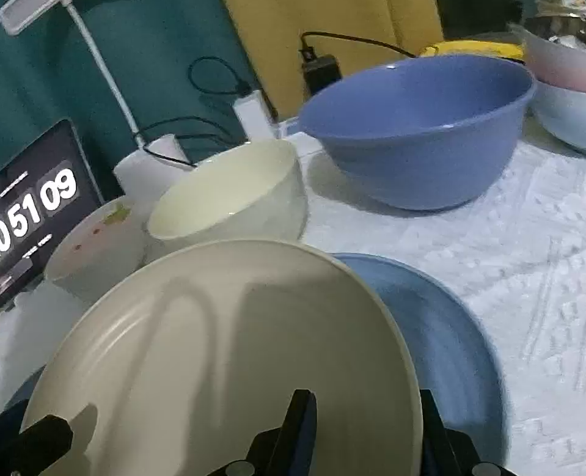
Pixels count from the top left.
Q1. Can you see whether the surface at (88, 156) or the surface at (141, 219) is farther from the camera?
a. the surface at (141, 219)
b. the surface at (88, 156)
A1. b

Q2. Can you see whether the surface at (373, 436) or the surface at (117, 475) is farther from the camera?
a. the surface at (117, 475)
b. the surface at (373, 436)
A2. a

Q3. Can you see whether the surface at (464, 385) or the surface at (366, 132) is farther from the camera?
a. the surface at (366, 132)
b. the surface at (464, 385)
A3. a

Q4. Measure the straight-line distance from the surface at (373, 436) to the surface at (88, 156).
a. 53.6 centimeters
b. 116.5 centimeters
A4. a

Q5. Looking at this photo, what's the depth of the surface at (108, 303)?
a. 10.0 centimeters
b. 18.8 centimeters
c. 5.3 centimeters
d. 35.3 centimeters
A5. b

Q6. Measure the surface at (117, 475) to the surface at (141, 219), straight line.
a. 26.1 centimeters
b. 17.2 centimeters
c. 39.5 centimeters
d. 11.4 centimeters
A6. a

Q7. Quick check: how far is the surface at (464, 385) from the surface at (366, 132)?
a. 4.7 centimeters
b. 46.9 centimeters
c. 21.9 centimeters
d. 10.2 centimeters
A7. c

